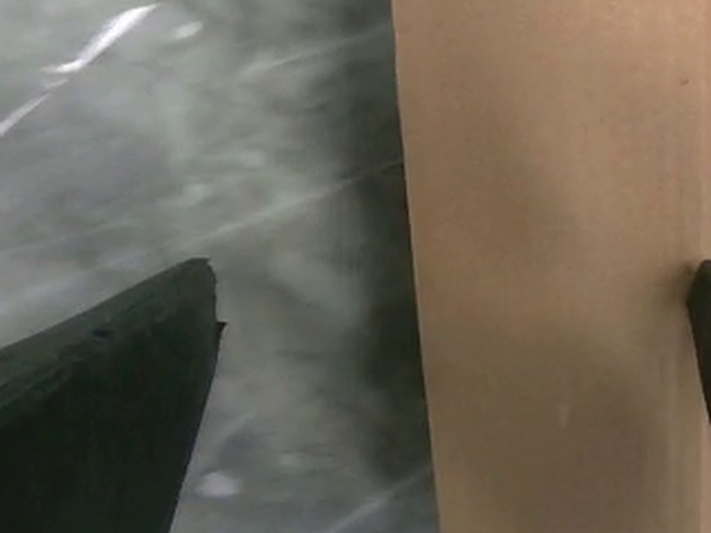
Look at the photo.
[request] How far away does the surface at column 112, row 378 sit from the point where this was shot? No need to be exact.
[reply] 115 mm
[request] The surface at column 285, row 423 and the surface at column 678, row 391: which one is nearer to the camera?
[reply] the surface at column 678, row 391
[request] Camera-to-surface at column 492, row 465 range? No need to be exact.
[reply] 152 mm
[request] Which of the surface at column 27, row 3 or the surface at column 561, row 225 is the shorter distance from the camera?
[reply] the surface at column 561, row 225
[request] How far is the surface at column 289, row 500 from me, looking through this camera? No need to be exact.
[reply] 208 mm
